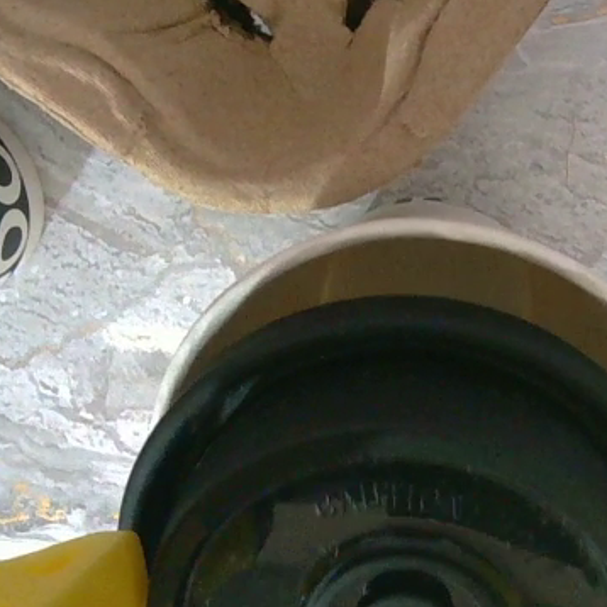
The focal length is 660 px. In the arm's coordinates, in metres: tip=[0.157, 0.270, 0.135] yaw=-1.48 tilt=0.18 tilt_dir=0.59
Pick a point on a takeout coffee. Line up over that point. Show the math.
Takeout coffee: at (409, 445)
Spot straight below the gripper: (401, 560)
Error right in the image ~ 0.002 m
Error up in the image ~ 0.022 m
Image right, in the arm's axes = (cos(yaw), sin(yaw)) = (cos(-1.48), sin(-1.48)) = (0.091, -0.996)
Image up, in the arm's axes = (-sin(yaw), cos(yaw)) = (0.996, 0.091)
Move = error right * image right + error up * image up = 0.002 * (0.091, -0.996) + 0.022 * (0.996, 0.091) = (0.022, 0.000) m
Goal = tip + move = (0.157, 0.270) + (0.022, 0.000) = (0.179, 0.270) m
Length of the move = sqrt(0.022**2 + 0.000**2) = 0.022 m
Lined up to begin with (within 0.02 m)? 0.022 >= 0.02, so no
